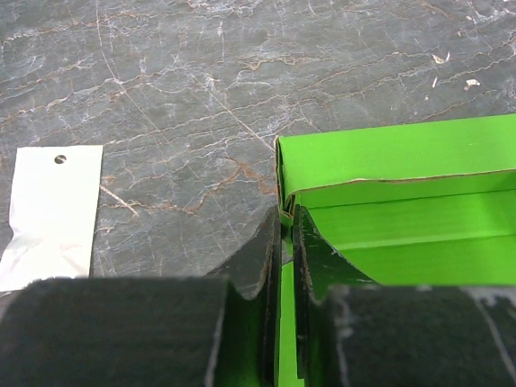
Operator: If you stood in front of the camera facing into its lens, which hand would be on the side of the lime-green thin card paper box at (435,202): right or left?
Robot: left
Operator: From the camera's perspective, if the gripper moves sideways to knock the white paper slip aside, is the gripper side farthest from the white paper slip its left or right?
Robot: right
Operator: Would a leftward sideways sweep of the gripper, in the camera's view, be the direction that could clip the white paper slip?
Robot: yes
